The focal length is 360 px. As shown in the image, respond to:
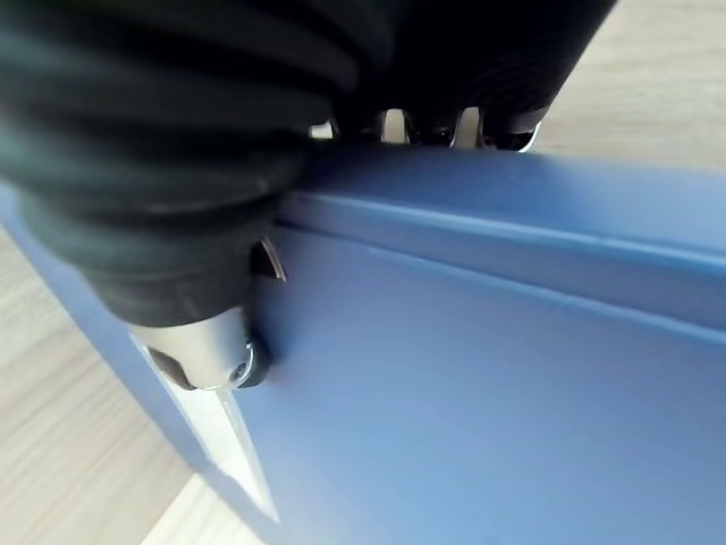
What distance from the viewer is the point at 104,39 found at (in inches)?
1.61

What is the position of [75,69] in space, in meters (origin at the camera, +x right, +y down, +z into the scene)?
(-0.032, -0.026, 0.042)

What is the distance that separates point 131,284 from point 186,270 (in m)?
0.011

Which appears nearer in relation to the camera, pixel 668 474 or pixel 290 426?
pixel 668 474

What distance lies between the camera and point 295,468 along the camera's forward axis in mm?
142

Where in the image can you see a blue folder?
[477, 374]

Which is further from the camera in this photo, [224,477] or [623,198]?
[224,477]

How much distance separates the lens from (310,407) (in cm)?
10.7

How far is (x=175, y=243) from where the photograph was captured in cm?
6.2

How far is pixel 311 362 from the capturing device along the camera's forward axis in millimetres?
93

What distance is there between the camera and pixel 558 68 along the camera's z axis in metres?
0.068

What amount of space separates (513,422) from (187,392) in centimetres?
11.1

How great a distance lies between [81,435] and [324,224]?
1.150 feet

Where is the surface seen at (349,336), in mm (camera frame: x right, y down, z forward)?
(1, 11, 79)

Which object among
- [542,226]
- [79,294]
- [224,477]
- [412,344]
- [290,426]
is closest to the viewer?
[542,226]

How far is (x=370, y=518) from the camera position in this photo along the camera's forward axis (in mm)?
136

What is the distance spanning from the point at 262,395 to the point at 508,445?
76mm

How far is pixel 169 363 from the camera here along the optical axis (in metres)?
0.087
